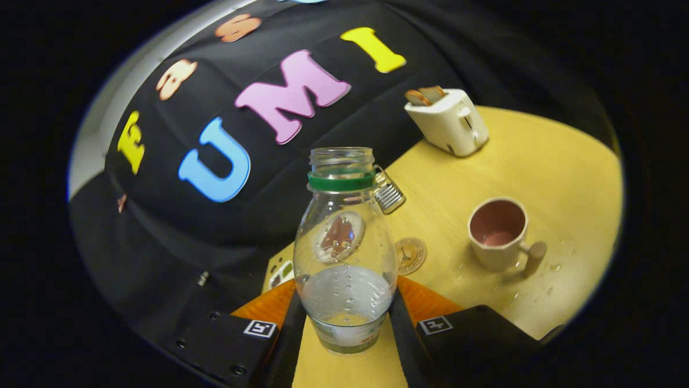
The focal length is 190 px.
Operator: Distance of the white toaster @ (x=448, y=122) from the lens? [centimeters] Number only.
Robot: 35.2
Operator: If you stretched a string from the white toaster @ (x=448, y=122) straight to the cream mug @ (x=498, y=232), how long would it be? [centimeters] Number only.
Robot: 28.8
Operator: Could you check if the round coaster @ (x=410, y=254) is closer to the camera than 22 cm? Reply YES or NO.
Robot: NO
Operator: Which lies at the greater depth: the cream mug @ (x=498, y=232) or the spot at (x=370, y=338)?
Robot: cream mug @ (x=498, y=232)
